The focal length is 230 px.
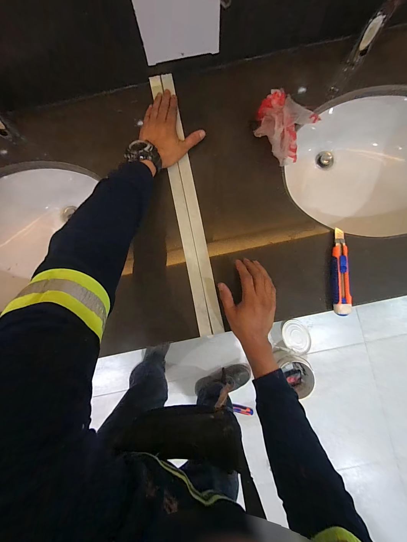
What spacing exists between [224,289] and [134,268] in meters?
0.321

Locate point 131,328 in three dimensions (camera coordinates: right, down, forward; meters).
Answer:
(-0.213, 0.169, 0.666)

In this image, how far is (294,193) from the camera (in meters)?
0.646

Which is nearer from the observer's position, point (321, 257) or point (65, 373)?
point (65, 373)

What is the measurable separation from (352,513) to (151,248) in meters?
0.638

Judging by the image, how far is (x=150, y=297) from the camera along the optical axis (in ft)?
2.273

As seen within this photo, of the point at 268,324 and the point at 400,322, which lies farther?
the point at 400,322

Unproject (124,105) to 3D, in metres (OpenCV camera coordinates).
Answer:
(-0.185, -0.389, 0.528)

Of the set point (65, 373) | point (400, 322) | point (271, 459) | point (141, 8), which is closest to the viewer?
point (65, 373)

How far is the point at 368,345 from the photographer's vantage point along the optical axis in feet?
4.105

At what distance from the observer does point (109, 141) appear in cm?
55.7

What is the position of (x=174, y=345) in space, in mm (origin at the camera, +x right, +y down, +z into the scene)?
(-165, 424, 1283)

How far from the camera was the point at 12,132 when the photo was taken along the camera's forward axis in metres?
0.522

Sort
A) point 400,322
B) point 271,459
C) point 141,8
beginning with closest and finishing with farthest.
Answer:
point 141,8 → point 271,459 → point 400,322

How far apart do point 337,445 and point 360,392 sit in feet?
0.989

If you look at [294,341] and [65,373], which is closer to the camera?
[65,373]

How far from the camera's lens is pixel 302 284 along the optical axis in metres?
0.501

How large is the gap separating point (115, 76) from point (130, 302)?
54.5cm

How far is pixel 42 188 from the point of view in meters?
0.668

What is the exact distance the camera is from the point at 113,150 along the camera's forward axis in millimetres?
571

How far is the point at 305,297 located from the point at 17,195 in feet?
2.641

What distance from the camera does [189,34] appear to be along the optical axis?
1.114ft

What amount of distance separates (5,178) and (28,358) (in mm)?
644
